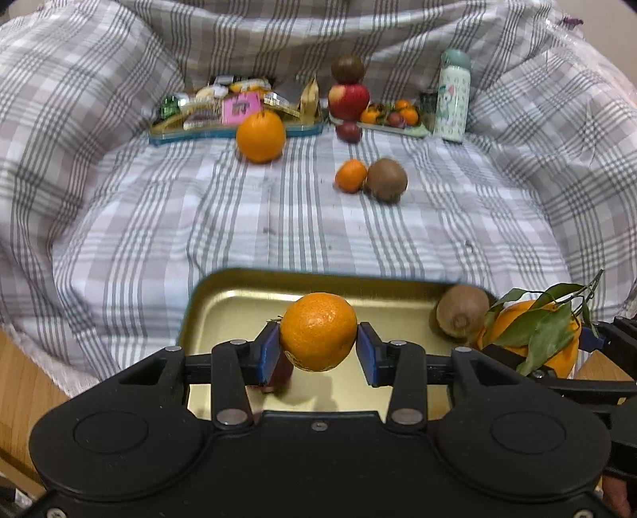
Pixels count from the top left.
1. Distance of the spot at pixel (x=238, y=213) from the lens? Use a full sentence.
The distance from the camera to the spot at pixel (x=238, y=213) is 12.9 inches.
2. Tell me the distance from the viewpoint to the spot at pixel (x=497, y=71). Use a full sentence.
From where the picture was taken, the spot at pixel (x=497, y=71) is about 17.2 inches away.
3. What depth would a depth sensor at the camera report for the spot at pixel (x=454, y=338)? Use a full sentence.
Looking through the camera, the spot at pixel (x=454, y=338) is about 10.5 inches away.
